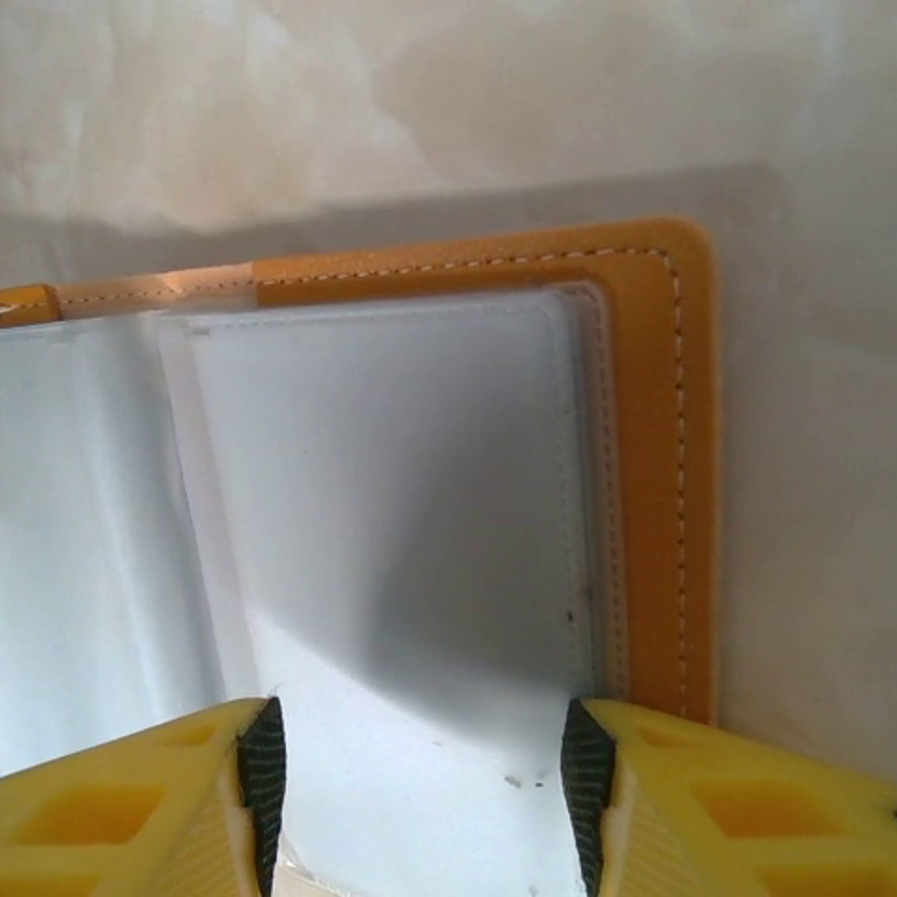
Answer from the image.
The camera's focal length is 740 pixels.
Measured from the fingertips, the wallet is 3.1 centimeters away.
